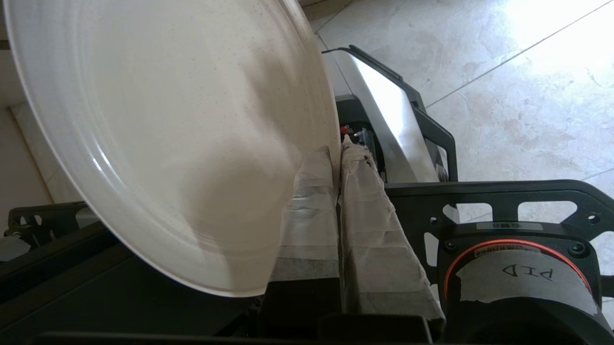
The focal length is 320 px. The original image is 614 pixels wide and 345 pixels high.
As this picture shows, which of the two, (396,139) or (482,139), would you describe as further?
(482,139)

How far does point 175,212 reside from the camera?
22.3 centimetres

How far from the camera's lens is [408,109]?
0.61 metres

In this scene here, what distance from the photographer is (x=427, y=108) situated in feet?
2.64

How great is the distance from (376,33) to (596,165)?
1.941ft

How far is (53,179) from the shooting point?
164.9 cm

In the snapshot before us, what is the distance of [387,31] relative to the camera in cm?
77.9

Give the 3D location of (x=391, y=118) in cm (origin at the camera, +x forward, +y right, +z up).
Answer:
(62.1, 16.7, 10.6)

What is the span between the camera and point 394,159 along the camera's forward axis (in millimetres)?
647

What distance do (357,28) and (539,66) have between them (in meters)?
0.42

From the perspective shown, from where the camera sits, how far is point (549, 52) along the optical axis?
2.179 feet

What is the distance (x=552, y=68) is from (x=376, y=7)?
1.359 ft

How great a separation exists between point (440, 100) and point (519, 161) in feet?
0.79

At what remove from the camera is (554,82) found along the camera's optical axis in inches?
26.71

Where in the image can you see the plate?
(165, 130)

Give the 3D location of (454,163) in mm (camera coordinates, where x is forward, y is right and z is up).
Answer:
(625, 295, 18)

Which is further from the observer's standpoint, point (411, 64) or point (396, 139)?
point (411, 64)
